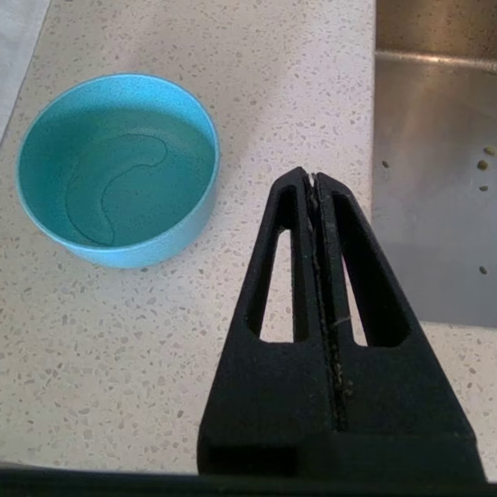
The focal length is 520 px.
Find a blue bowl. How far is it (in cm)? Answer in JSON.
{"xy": [119, 154], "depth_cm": 33.7}
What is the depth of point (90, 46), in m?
0.392
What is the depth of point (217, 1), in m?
0.412
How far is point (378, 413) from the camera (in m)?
0.072
